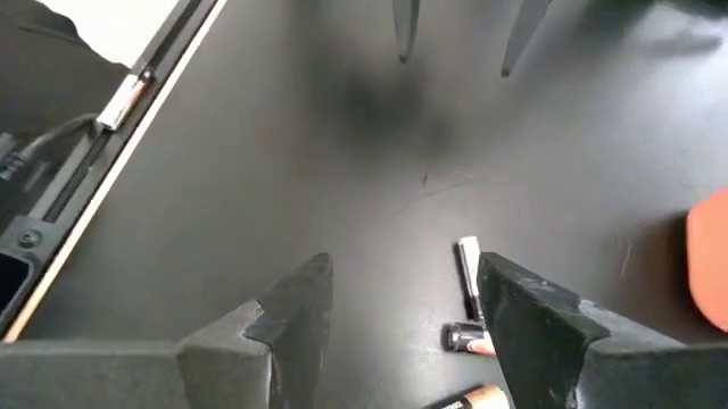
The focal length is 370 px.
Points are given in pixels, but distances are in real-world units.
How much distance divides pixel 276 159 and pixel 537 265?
0.533 ft

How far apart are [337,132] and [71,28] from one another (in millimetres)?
172

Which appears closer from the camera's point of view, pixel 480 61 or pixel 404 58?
pixel 404 58

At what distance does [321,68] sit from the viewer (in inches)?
9.57

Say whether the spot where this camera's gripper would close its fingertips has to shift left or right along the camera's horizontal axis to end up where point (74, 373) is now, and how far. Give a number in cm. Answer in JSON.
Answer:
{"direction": "left", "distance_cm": 3.9}

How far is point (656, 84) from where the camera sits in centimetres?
30.3

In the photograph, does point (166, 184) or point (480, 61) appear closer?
point (166, 184)

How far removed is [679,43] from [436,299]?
1.129ft

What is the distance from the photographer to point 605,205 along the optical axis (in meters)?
0.243

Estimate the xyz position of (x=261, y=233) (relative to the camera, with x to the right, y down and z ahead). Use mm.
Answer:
(-54, 14, 191)

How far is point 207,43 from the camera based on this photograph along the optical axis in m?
0.234

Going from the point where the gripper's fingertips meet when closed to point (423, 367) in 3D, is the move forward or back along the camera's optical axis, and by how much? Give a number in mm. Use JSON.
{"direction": "forward", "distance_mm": 71}

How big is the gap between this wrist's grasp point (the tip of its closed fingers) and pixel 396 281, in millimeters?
88

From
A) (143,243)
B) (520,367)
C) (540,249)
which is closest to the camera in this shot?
(520,367)

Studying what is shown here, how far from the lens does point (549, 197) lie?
0.776 feet

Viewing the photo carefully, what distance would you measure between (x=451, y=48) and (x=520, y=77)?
57 millimetres

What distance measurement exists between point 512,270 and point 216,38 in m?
0.234

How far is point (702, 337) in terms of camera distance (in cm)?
21.7

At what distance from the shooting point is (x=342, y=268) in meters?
0.192

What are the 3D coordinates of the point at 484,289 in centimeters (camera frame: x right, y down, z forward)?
(3.2, 2.3, 10.0)

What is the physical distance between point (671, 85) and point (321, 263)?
35.8 cm

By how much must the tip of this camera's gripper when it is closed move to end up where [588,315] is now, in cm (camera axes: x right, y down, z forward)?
(3.0, 0.2, -4.2)

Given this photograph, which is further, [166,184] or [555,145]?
[555,145]

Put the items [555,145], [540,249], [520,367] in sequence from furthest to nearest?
1. [555,145]
2. [540,249]
3. [520,367]

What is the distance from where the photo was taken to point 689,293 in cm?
22.8

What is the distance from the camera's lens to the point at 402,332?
0.185 meters

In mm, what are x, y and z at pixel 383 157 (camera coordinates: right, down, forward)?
(10, -29, 224)
